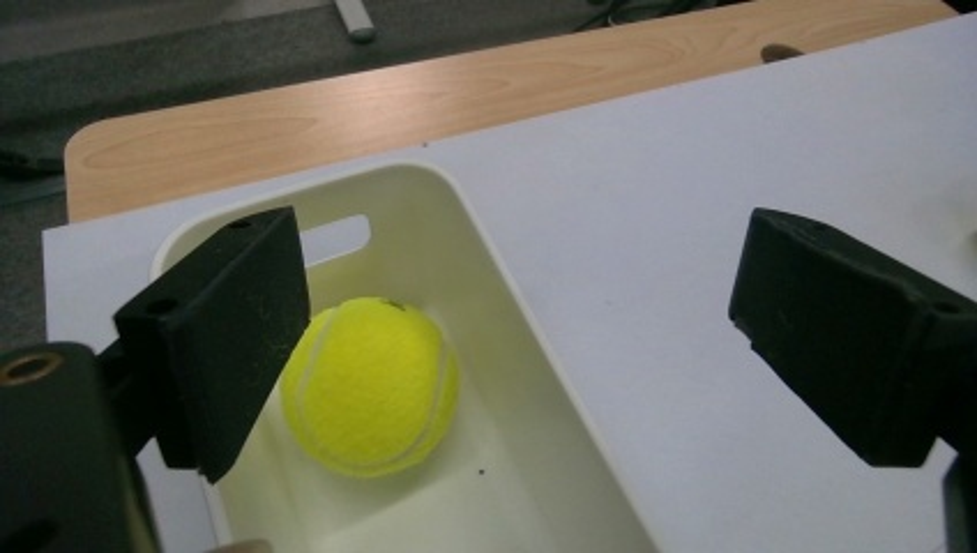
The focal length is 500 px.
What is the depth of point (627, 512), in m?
0.13
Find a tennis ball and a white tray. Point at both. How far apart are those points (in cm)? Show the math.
Tennis ball: pixel (367, 385), depth ≈ 17.8 cm
White tray: pixel (514, 489), depth ≈ 20.9 cm
Offset in the image plane ≈ 7.4 cm
Depth offset = 20.9 - 17.8 = 3.1 cm
Distance = sqrt(offset in the image plane^2 + depth offset^2) = sqrt(7.4^2 + 3.1^2) = 8.0 cm
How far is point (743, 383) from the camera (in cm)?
24.9
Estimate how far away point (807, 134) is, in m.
0.36
